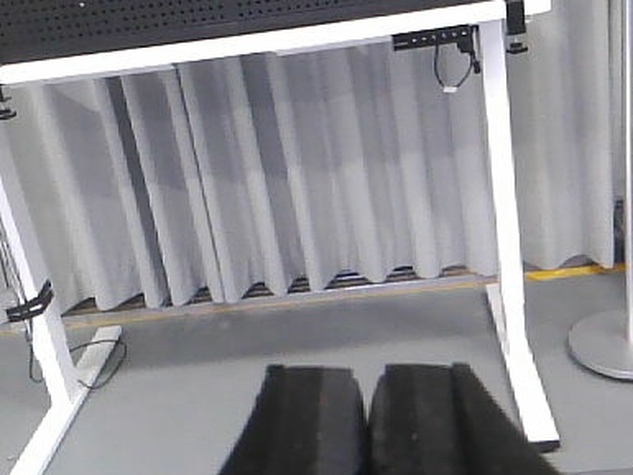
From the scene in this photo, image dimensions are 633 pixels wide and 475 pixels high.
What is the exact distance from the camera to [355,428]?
0.101 m

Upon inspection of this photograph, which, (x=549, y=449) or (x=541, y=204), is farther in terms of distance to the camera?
(x=541, y=204)

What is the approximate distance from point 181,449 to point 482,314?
0.803 metres

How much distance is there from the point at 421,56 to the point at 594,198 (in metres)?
0.592

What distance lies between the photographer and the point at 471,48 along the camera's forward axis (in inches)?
59.32

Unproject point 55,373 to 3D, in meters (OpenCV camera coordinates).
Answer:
(-0.583, 0.305, 1.888)

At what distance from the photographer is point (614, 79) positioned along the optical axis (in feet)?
6.624

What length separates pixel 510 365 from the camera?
5.847 feet

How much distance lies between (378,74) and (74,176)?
0.848 m

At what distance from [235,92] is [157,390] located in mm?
751

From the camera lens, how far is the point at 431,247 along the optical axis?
7.220 ft

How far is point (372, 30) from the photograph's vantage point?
4.259 feet

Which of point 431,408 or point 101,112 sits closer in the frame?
point 431,408

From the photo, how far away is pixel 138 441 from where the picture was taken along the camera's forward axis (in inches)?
70.57

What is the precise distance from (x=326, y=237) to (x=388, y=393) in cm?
212.3

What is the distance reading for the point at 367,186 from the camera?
7.031 feet

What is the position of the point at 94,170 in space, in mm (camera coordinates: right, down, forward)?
(-592, -182, 2223)

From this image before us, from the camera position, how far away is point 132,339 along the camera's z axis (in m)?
2.222

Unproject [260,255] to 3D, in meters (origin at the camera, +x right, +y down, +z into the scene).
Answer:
(-0.152, 0.050, 2.245)

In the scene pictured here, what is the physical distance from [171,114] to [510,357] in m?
1.029

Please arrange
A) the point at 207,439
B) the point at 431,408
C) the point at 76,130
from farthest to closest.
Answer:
the point at 76,130 > the point at 207,439 > the point at 431,408

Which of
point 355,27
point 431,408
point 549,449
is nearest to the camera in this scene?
point 431,408
